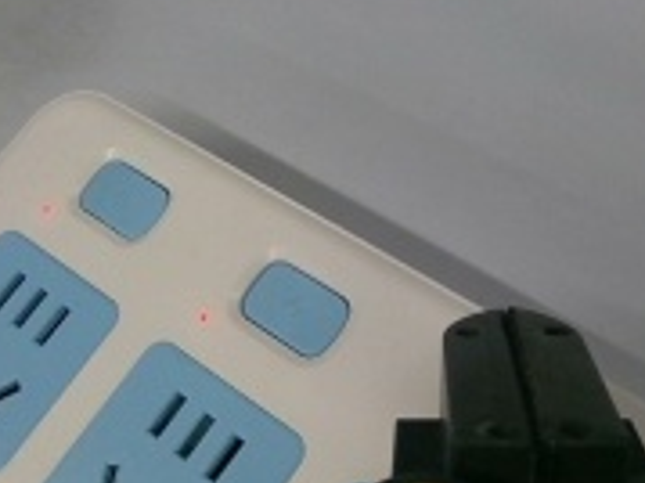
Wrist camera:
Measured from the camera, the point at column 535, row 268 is 14.5 cm away.
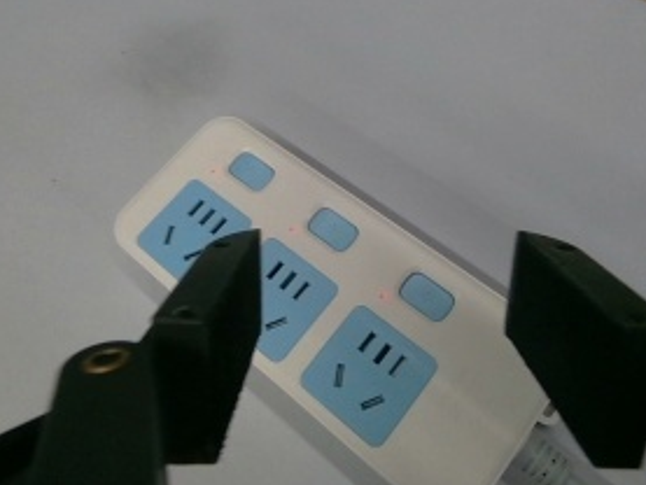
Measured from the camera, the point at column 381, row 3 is 25.6 cm away.
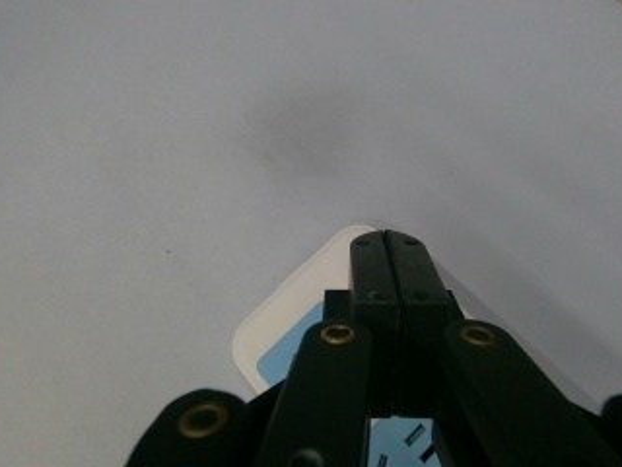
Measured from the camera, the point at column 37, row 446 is 18.7 cm away.
